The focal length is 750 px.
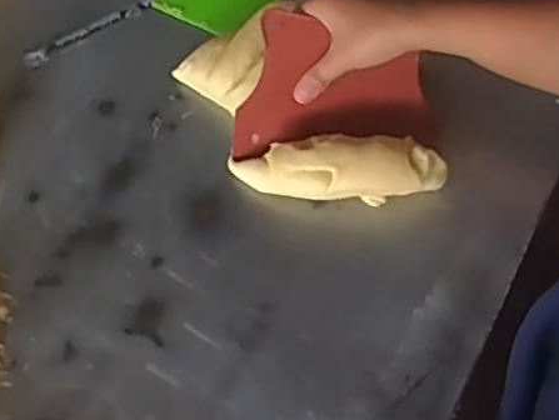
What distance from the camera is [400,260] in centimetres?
57.6

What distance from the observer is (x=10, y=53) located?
2.918 ft

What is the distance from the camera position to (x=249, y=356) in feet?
1.882

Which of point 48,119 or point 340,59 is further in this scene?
point 48,119

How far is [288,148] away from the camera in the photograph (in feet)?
1.994

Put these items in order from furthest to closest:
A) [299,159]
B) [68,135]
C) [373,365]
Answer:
[68,135] → [299,159] → [373,365]

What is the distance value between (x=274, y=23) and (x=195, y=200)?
0.534 feet

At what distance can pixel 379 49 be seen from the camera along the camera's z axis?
583mm

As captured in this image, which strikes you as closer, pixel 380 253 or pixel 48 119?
pixel 380 253

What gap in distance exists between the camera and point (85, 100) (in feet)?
2.323

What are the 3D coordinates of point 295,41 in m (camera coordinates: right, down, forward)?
(0.014, -0.140, 0.617)

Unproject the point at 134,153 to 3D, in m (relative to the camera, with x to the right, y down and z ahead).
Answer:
(-0.126, -0.050, 0.666)

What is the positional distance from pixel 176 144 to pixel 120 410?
22.8 centimetres

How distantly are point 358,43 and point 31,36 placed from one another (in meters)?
0.470

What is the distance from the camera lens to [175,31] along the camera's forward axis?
731mm

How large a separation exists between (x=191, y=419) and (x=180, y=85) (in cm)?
30.3

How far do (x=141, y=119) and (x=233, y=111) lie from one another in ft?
0.289

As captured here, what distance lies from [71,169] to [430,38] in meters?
0.335

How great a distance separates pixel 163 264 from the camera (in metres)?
0.619

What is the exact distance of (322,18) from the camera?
59.5cm

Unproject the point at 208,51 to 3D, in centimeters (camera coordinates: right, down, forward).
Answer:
(-6.4, -14.4, 68.1)

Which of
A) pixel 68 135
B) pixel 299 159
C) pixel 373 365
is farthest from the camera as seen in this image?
pixel 68 135

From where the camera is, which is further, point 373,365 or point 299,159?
point 299,159
